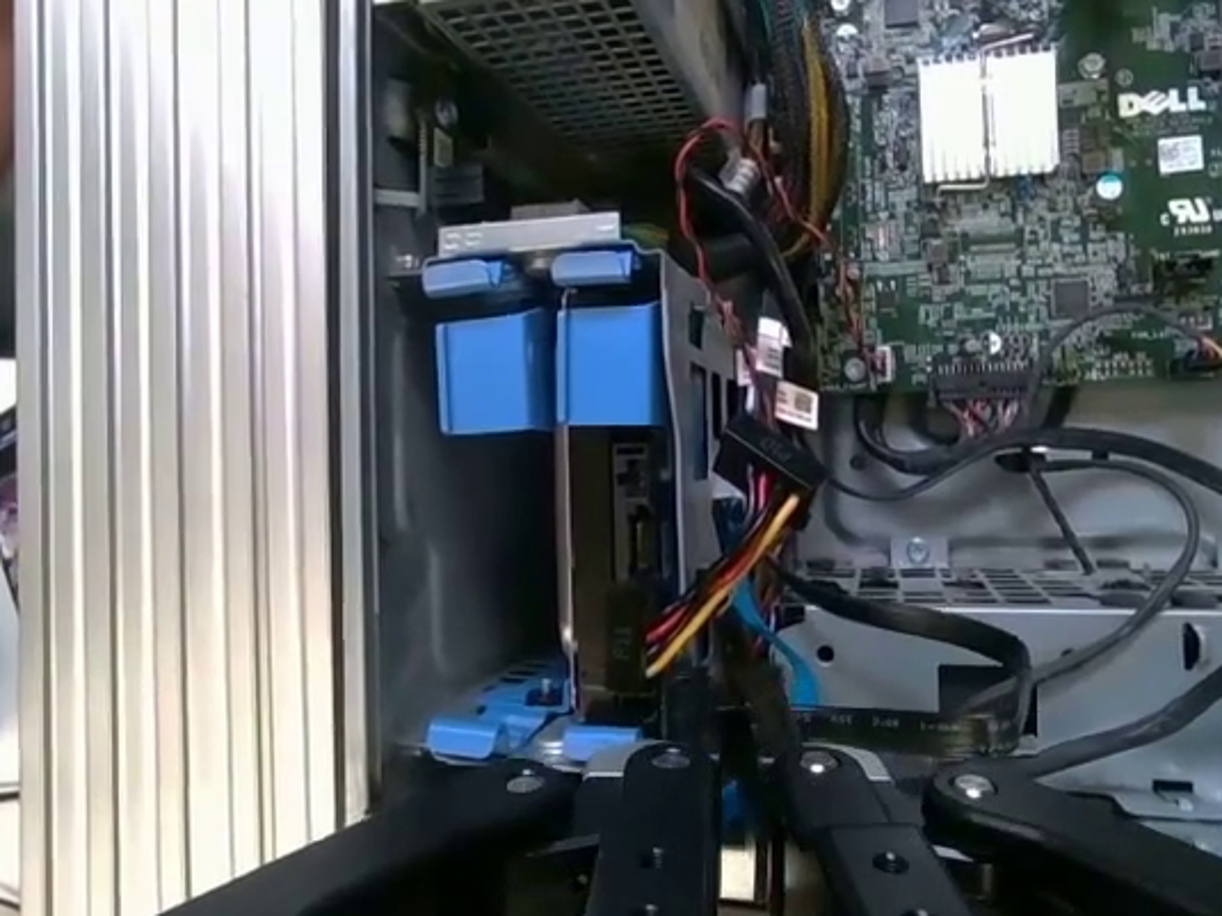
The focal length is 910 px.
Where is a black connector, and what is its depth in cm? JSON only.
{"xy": [752, 444], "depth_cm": 18.7}
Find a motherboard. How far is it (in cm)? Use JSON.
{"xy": [1113, 71], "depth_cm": 30.5}
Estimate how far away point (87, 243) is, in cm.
42.9
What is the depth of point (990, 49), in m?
0.31
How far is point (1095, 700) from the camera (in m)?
0.23
